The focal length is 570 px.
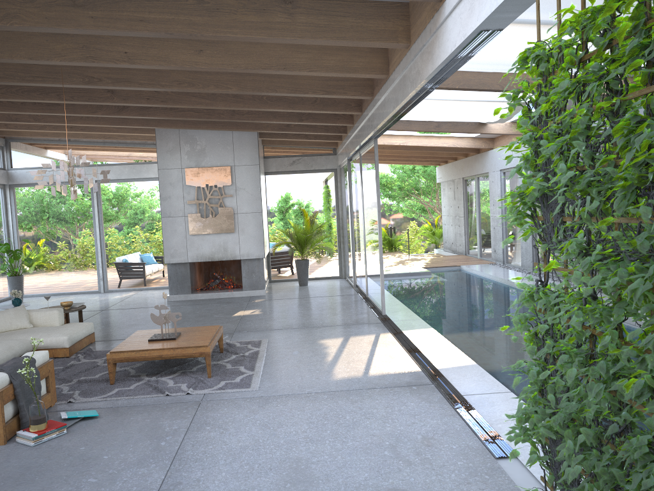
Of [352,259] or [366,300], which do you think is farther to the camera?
[352,259]

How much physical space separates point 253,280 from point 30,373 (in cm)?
706

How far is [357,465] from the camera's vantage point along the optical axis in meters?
3.69

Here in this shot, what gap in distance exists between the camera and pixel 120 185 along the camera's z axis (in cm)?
1350

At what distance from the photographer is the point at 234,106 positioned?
8.55 metres

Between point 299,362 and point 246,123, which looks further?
point 246,123

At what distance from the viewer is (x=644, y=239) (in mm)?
1813

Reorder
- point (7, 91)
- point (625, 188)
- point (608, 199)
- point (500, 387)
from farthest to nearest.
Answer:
point (7, 91)
point (500, 387)
point (608, 199)
point (625, 188)

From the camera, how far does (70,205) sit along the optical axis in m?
13.4

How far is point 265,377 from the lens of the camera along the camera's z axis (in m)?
5.80

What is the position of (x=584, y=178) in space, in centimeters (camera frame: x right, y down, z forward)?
(98, -26, 216)

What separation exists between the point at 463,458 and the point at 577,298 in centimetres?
187

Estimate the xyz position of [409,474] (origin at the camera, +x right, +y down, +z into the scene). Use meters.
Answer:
(0.51, 1.43, 3.54)

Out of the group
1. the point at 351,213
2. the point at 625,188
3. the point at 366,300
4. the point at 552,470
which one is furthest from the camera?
the point at 351,213

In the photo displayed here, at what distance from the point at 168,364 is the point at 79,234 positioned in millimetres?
8263

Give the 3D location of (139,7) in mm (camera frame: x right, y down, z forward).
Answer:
(-1651, -2090, 4989)

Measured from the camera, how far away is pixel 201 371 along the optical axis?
6.14m

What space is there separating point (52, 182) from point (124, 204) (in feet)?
25.6

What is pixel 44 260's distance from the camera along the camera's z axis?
1348 cm

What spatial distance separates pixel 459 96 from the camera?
9.33 m

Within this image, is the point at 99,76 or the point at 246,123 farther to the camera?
the point at 246,123

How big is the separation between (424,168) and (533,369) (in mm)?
20883

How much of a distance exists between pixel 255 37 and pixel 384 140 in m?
10.3
